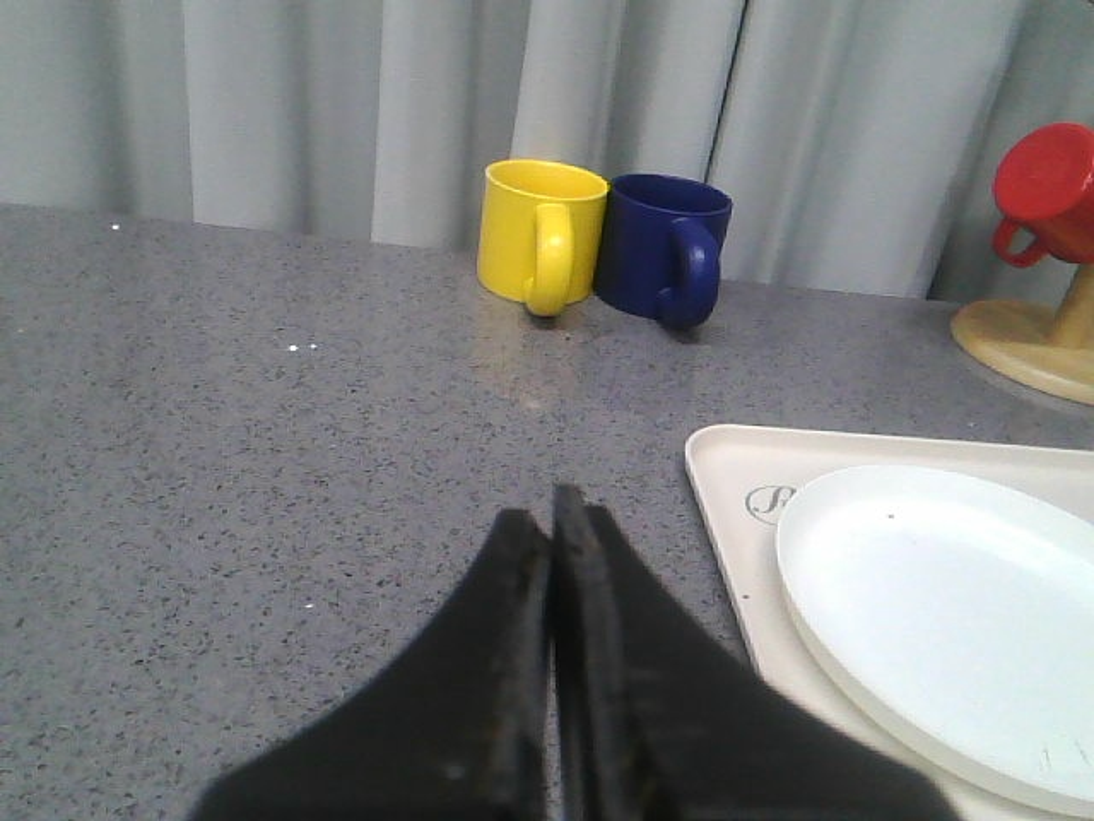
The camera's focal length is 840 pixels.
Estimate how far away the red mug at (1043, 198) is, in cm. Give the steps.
Physical size ≈ 8.3 cm
Opposite edges: (1043, 127), (1043, 255)
Apparent size = 255 − 127 = 128 px
Depth = focal length × physical size ÷ apparent size = 840 × 8.3 ÷ 128 = 54.5 cm
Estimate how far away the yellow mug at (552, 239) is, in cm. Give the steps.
Physical size ≈ 8.4 cm
Opposite edges: (481, 228), (598, 247)
Apparent size = √((598 − 481)² + (247 − 228)²) = 119 px
Depth = focal length × physical size ÷ apparent size = 840 × 8.4 ÷ 119 = 59.3 cm
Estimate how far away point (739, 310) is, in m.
0.64
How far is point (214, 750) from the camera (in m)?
0.27
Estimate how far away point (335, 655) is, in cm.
30.8
